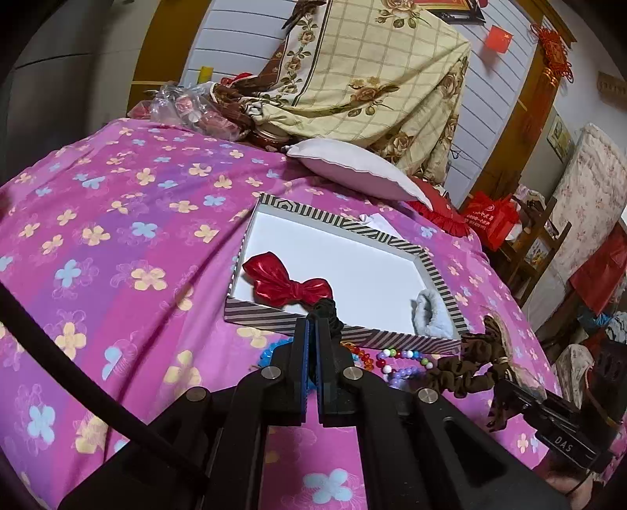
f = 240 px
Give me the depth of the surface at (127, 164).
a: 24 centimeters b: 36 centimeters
b: 36 centimeters
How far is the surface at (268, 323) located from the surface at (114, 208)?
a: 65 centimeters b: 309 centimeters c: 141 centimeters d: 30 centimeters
d: 30 centimeters
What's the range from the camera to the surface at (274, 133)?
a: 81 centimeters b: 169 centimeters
a: 81 centimeters
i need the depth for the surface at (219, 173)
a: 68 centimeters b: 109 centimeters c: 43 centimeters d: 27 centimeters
c: 43 centimeters
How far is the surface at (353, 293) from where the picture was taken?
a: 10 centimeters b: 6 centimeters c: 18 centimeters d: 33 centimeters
d: 33 centimeters
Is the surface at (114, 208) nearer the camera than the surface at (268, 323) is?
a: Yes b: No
b: No
